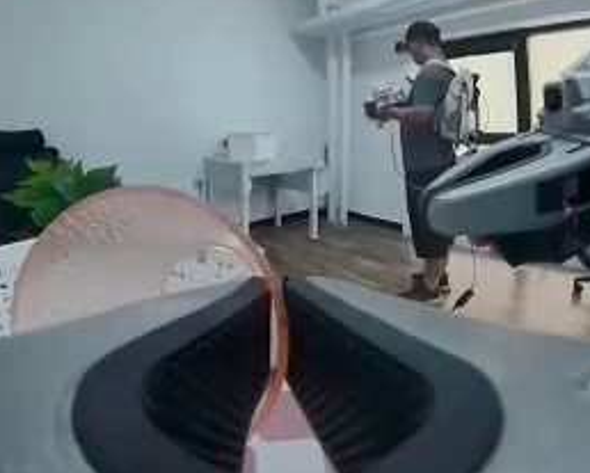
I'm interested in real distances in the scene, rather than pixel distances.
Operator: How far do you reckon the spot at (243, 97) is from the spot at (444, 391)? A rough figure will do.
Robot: Somewhere around 323 centimeters.
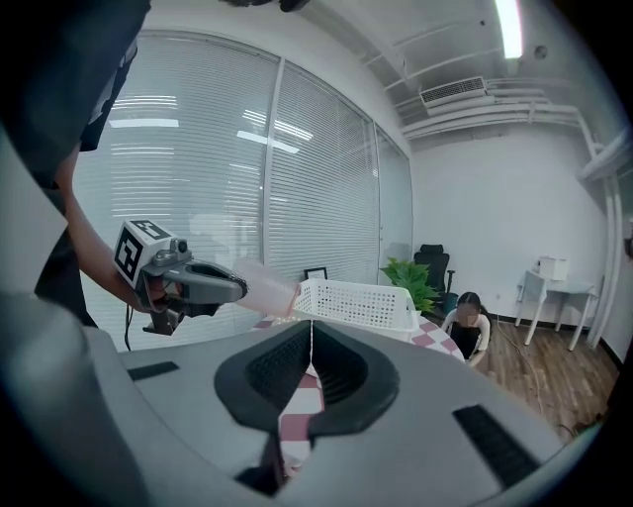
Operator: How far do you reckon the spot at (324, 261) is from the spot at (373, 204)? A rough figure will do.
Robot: Somewhere around 76 centimeters.
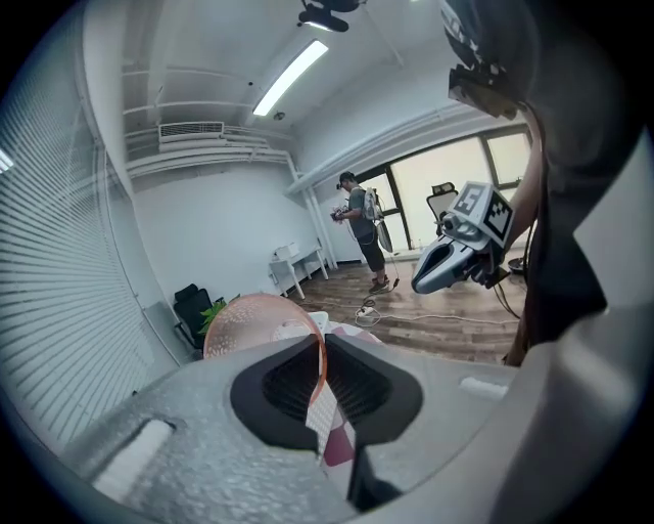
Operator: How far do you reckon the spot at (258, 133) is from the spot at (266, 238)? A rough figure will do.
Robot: Somewhere around 203 centimeters.
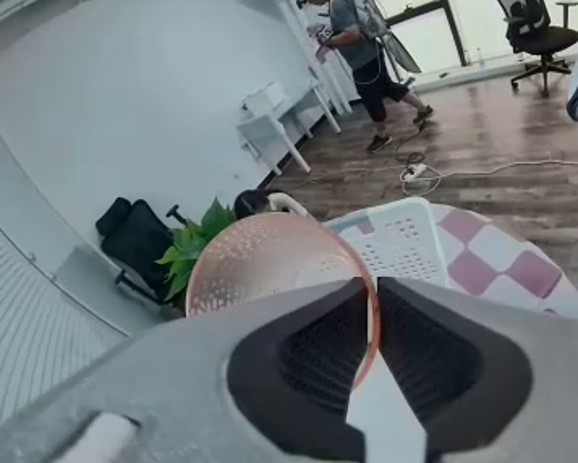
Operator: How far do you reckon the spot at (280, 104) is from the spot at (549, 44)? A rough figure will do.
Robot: Somewhere around 248 centimeters.
